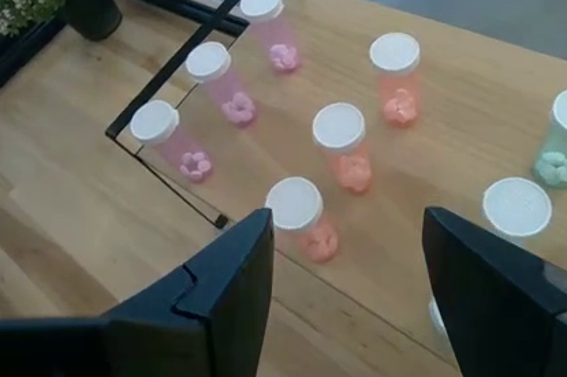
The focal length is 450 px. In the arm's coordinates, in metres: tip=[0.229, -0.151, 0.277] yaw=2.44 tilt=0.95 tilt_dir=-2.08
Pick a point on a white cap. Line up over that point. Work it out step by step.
White cap: pixel (294, 201)
Going straight down, the gripper lands at: (406, 332)
Error right in the picture ~ -0.041 m
Error up in the picture ~ 0.048 m
Picture right, in the arm's axes = (cos(yaw), sin(yaw)) = (cos(2.44), sin(2.44)) = (-0.764, 0.645)
Picture up, in the arm's axes = (-sin(yaw), cos(yaw)) = (-0.645, -0.764)
Move = error right * picture right + error up * picture up = -0.041 * (-0.764, 0.645) + 0.048 * (-0.645, -0.764) = (0.000, -0.063) m
New position = tip + move = (0.229, -0.151) + (0.000, -0.063) = (0.229, -0.214) m
Length of the move = sqrt(0.000**2 + (-0.063)**2) = 0.063 m
Lined up to begin with (within 0.02 m)? 0.063 >= 0.02, so no
